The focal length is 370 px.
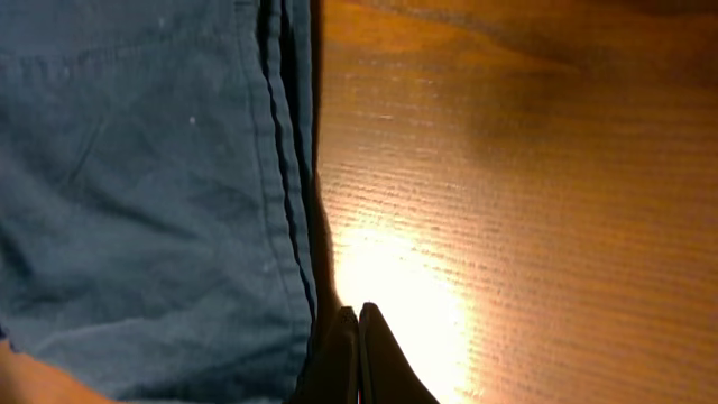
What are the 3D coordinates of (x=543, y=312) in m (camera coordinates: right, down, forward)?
(0.081, 0.048, 0.155)

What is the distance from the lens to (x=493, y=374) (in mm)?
170

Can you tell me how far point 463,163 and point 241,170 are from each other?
0.11 m

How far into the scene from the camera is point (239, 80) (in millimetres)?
173

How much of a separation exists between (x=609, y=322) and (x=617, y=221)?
4.3 cm

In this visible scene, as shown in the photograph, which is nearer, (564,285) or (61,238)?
(564,285)

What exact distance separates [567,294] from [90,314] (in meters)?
0.30

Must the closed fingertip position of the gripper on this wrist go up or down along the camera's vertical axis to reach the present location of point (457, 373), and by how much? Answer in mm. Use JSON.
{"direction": "down", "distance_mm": 49}

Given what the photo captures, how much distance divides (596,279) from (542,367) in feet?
0.16

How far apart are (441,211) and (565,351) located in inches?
3.20

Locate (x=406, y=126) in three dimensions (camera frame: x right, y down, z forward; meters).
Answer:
(0.022, -0.031, 0.154)

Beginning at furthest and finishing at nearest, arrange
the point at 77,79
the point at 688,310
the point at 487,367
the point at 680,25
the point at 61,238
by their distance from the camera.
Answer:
the point at 61,238, the point at 77,79, the point at 487,367, the point at 688,310, the point at 680,25

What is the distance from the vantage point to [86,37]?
19.5cm

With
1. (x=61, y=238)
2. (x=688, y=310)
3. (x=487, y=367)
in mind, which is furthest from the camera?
(x=61, y=238)

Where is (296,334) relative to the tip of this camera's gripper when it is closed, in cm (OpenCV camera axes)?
(-3.2, 4.0, 10.6)

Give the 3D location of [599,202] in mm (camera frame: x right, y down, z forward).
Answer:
(93, 1, 138)

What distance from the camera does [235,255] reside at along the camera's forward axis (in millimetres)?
199

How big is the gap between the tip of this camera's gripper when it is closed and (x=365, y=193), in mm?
83

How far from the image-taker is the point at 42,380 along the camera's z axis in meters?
0.31

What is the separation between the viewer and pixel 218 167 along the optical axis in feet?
0.62

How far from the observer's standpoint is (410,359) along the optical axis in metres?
0.18

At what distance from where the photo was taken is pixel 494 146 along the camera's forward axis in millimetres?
145

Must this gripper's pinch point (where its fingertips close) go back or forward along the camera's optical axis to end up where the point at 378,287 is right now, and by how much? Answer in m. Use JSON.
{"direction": "forward", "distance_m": 0.084}

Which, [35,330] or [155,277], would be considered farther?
[35,330]

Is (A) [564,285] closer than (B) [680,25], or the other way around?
(B) [680,25]

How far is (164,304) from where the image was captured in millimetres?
228
